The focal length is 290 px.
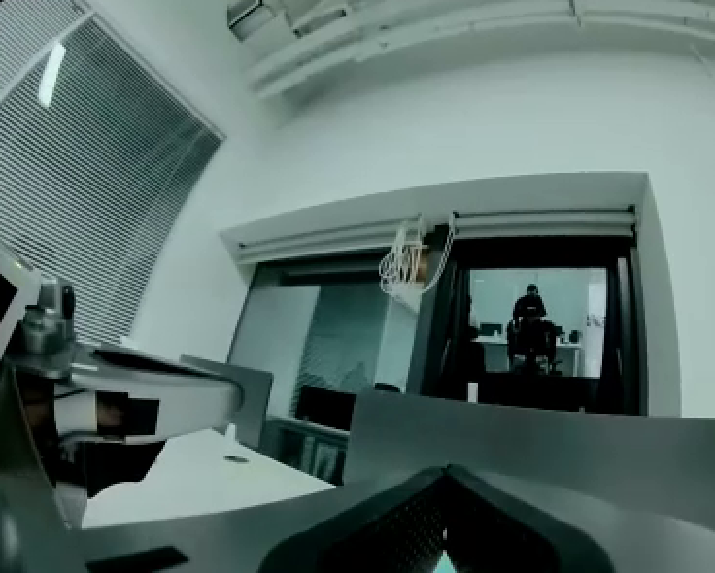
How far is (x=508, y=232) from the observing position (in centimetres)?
100.5

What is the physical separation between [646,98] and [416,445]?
1.522 m

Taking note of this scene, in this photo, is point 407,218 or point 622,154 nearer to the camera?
point 622,154

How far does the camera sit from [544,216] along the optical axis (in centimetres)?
92.3

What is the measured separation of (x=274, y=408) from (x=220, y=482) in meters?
1.408

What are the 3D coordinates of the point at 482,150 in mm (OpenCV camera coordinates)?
(443, -530, 1007)

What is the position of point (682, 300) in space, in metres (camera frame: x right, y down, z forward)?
(0.778, 0.007, 0.438)

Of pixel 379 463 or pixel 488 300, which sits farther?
pixel 488 300

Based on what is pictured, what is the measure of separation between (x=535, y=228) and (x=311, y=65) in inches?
66.26

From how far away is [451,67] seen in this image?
146.1 centimetres

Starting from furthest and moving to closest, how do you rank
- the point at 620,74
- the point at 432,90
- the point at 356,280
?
the point at 356,280 > the point at 432,90 > the point at 620,74

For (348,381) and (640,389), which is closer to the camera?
(640,389)

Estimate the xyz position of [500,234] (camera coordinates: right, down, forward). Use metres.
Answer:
(0.526, -0.212, 1.020)

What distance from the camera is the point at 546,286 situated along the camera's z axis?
109.8 cm

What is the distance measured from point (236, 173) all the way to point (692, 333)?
2.370 m

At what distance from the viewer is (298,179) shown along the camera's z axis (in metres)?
1.609

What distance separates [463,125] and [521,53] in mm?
717

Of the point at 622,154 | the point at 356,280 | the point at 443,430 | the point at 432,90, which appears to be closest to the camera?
the point at 443,430

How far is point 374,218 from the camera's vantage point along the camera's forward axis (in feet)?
4.368

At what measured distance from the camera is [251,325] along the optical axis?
6.479ft

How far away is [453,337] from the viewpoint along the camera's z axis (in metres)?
1.158

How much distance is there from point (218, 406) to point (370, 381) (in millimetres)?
1372

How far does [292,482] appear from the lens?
628 millimetres
